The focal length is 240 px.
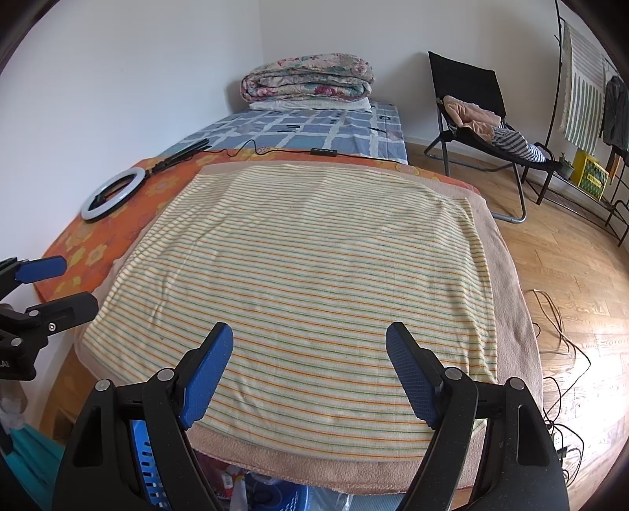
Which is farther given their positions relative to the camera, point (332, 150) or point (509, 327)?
point (332, 150)

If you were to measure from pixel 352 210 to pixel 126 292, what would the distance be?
37.3cm

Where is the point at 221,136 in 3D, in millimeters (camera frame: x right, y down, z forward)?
(-357, -505, 846)

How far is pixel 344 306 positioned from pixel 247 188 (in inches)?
11.70

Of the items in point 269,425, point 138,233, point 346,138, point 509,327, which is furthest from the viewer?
point 346,138

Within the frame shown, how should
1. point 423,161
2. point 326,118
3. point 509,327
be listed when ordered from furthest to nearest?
point 423,161 → point 326,118 → point 509,327

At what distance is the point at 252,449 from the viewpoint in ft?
0.55

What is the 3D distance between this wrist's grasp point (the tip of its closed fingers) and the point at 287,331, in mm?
124

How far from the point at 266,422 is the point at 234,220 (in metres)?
0.29

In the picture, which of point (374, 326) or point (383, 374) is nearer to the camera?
point (383, 374)

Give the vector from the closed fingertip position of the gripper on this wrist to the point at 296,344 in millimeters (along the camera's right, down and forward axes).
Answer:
(-14, 48, 106)

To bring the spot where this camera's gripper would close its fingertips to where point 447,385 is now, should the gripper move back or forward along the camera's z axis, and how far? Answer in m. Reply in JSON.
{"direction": "back", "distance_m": 0.068}

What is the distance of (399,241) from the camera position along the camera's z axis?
330 mm

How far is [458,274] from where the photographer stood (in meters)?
0.28

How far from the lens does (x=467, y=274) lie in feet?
0.94

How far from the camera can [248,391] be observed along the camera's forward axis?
8.00 inches

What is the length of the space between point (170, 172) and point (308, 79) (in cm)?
91.5

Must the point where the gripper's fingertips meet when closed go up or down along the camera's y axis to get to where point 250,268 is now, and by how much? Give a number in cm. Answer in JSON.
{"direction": "up", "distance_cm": 2.7}

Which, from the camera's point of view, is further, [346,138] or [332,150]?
[346,138]

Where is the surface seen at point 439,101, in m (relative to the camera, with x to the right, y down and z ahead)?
(0.749, -0.918, 1.015)

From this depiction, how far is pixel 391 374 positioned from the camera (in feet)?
0.68

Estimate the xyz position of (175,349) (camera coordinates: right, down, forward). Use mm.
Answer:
(-152, 100, 232)

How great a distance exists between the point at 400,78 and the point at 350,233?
5.260 ft

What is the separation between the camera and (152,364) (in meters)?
0.22

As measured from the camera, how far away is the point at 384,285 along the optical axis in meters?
0.28

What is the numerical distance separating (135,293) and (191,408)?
303mm

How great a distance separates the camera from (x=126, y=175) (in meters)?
0.59
